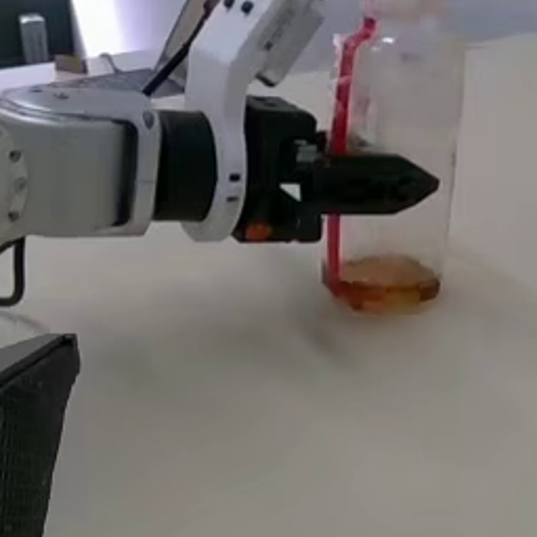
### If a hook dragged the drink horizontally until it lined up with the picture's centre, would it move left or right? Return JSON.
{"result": "left"}

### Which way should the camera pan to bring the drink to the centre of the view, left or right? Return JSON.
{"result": "right"}

